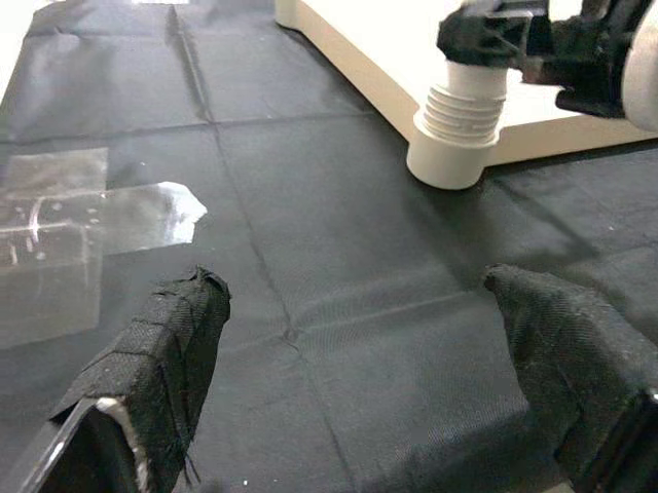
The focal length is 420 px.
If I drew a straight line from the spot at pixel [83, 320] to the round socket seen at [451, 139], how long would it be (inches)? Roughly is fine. About 9 inches.
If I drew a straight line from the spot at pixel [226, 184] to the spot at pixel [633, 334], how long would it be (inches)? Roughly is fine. About 9 inches.
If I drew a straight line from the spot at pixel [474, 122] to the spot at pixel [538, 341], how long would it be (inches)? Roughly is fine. About 8 inches.
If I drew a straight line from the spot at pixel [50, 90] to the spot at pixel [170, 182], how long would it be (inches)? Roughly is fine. About 6 inches.
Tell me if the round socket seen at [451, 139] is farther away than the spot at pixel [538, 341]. Yep.
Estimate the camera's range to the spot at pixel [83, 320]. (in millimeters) About 184 millimeters.
